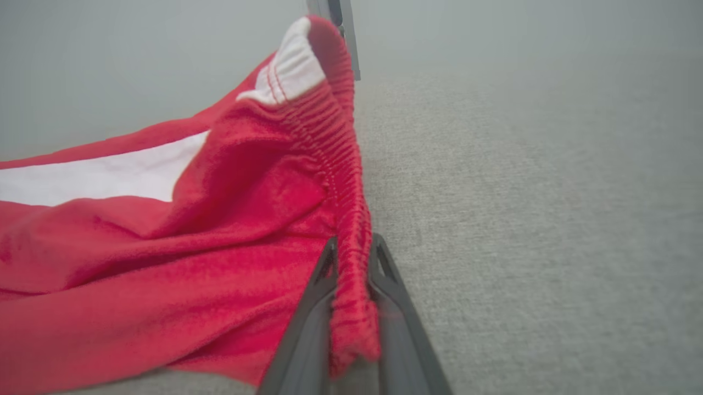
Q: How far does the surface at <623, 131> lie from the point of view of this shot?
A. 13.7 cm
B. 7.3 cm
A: A.
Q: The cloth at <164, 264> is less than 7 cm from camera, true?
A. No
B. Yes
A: A.
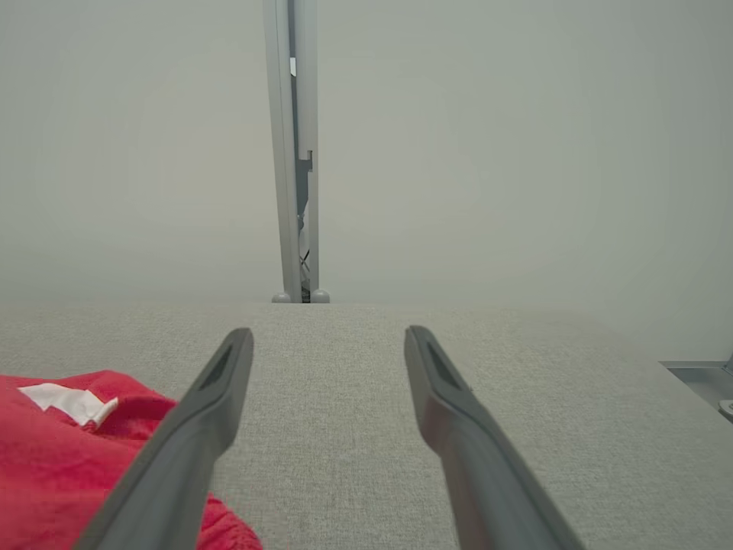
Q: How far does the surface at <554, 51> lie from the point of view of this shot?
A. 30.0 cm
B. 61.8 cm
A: B.
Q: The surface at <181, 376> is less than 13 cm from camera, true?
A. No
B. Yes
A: A.
